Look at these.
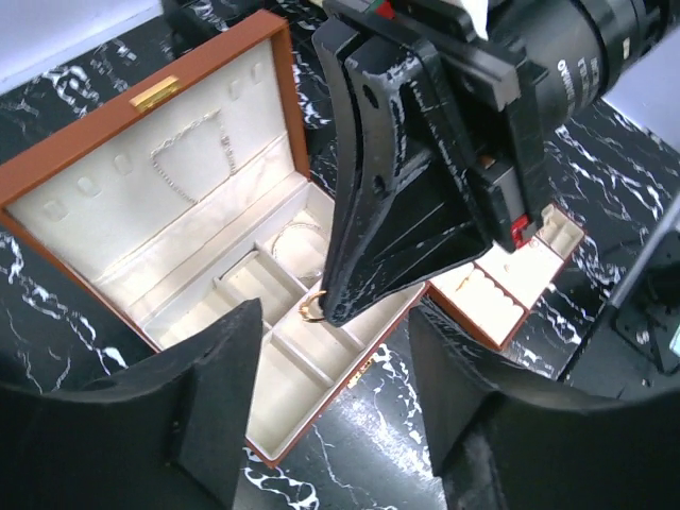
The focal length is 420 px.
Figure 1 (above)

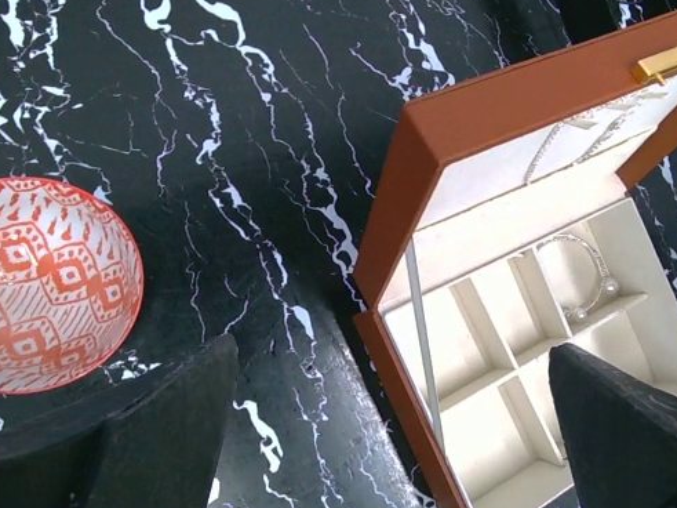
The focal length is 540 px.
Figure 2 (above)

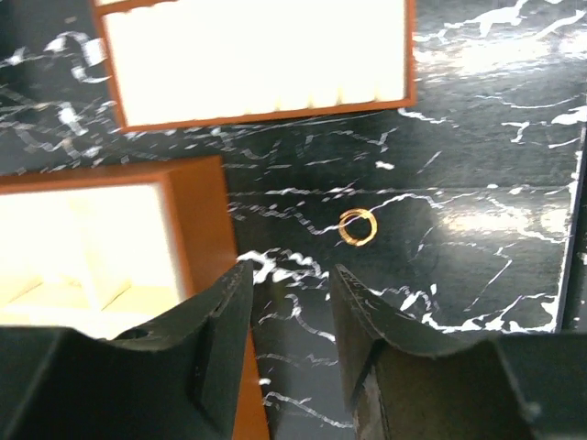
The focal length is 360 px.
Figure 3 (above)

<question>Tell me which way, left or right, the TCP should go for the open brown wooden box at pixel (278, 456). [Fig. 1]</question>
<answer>Left.</answer>
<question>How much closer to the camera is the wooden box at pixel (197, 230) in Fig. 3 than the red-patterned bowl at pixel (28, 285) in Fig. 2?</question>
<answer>14.0 cm.</answer>
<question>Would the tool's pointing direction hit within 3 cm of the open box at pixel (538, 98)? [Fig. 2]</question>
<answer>No.</answer>
